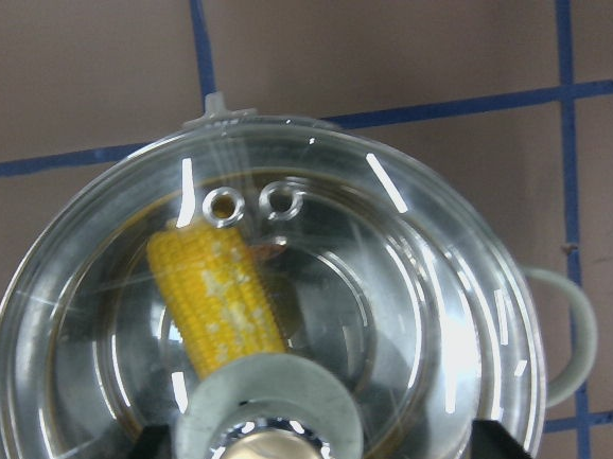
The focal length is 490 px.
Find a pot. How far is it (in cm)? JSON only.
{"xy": [392, 313], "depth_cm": 29.2}
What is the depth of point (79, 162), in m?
0.324
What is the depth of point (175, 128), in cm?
32.4
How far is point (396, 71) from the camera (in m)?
0.322
